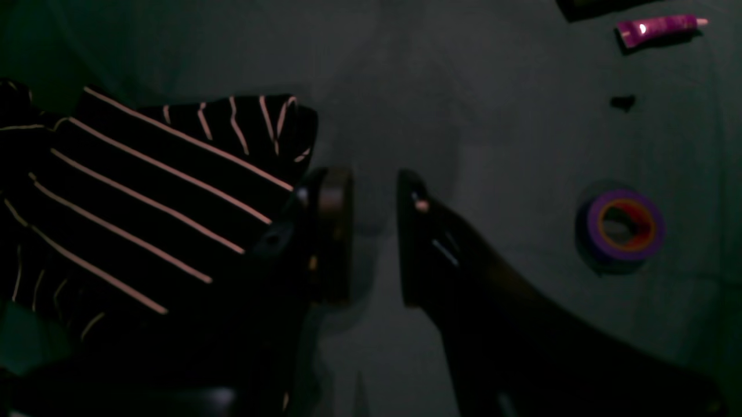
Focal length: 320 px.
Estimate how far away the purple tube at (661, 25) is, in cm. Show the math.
Physical size ≈ 6.1 cm
Opposite edges: (621, 36), (695, 17)
Size in pixels = √((695 - 621)² + (36 - 17)²) = 76 px
Distance from the camera = focal length × physical size / size in pixels = 320 × 6.1 / 76 = 25.7 cm
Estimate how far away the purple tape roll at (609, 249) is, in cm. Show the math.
Physical size ≈ 5.6 cm
Opposite edges: (586, 225), (664, 225)
Size in pixels = 664 - 586 = 78 px
Distance from the camera = focal length × physical size / size in pixels = 320 × 5.6 / 78 = 23.0 cm
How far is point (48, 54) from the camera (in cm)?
28.2
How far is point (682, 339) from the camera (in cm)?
22.0
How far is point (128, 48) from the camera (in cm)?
27.6
